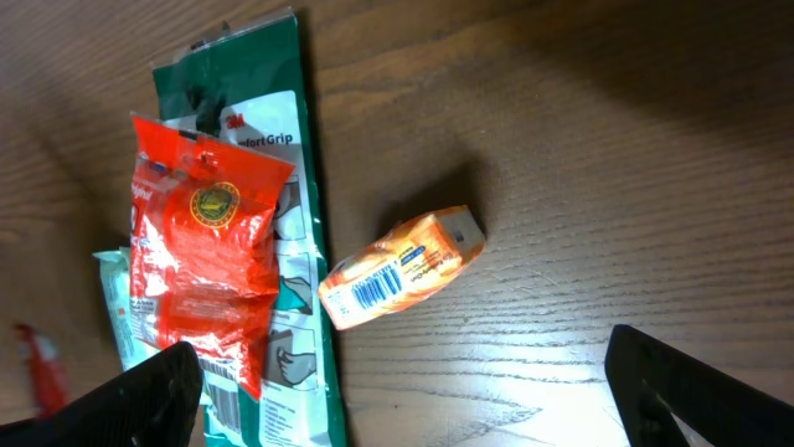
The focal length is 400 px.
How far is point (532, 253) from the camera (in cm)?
20.0
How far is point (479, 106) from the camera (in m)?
0.20
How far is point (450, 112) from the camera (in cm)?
20.7
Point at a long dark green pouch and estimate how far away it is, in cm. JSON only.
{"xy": [230, 82], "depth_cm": 25.1}
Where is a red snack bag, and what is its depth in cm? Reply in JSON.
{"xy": [207, 185], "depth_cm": 22.4}
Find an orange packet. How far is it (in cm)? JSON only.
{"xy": [387, 278], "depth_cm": 17.7}
